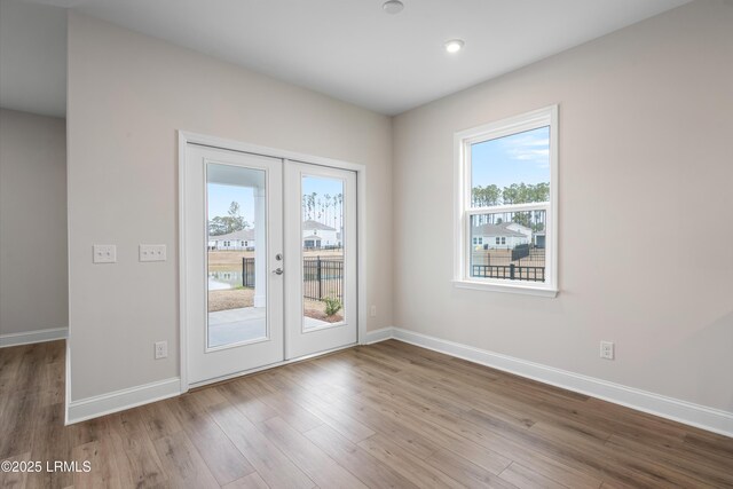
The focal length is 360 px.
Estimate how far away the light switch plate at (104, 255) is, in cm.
256.8
